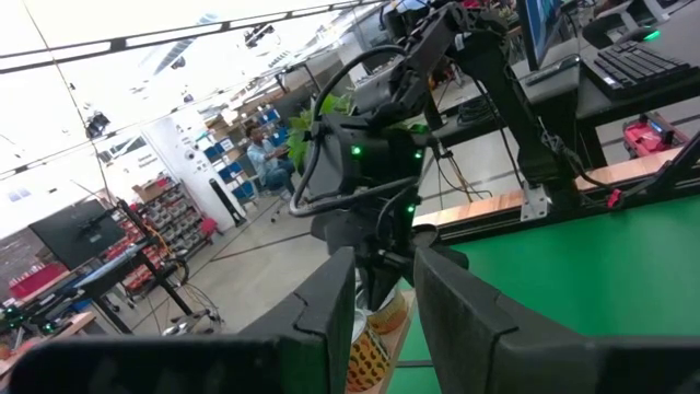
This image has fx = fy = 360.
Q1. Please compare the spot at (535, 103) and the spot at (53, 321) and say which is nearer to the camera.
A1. the spot at (535, 103)

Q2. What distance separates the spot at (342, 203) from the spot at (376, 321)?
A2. 18.7 centimetres

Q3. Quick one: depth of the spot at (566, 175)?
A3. 64.3 centimetres

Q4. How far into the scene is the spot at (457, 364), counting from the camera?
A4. 7.3 centimetres

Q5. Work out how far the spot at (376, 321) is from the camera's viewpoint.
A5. 42.5 centimetres

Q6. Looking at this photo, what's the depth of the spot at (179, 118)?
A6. 503.1 centimetres

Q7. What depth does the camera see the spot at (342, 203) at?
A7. 31.1 centimetres

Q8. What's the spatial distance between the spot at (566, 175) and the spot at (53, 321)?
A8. 314.7 centimetres

